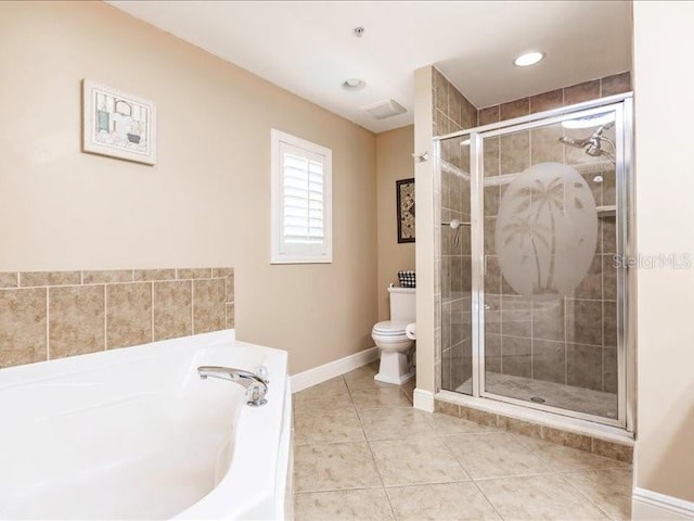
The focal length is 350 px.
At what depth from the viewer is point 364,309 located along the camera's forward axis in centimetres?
352

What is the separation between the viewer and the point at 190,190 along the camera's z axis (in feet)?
6.97

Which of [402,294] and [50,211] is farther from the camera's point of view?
[402,294]

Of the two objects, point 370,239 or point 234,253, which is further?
point 370,239

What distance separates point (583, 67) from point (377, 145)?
1.83m

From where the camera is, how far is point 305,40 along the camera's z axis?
2113mm

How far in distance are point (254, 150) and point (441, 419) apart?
221cm

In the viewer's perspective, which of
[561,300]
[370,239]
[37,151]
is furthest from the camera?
[370,239]

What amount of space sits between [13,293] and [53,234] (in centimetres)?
29

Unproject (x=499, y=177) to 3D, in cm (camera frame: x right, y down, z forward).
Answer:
(99, -54, 229)

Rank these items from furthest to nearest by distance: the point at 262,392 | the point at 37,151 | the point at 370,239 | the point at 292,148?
the point at 370,239
the point at 292,148
the point at 37,151
the point at 262,392

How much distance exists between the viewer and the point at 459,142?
2.42m

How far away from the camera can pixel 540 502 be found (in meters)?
1.48

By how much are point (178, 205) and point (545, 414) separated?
2458 mm

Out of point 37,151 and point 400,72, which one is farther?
point 400,72

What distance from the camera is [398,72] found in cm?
249

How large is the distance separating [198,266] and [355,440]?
138cm

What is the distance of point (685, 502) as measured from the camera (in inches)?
52.4

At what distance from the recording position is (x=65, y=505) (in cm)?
134

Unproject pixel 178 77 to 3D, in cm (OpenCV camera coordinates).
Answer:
(-99, -108, 208)

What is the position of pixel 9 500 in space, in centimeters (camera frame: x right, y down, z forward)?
(-124, 88, 129)

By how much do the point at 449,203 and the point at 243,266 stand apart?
150 centimetres

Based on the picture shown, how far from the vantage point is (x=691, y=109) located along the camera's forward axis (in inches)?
52.7
